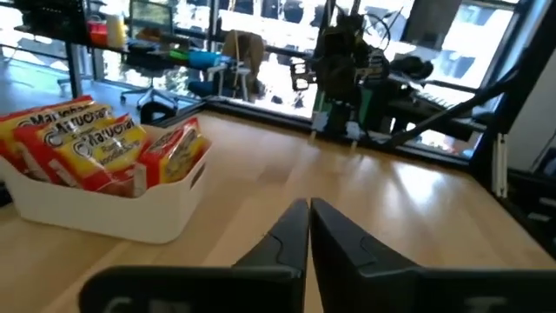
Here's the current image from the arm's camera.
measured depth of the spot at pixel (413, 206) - 0.50 m
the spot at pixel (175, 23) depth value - 3.29 m
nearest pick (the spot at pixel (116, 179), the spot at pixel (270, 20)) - the spot at pixel (116, 179)
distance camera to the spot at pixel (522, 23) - 2.82 m
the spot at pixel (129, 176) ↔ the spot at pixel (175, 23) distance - 3.56 m
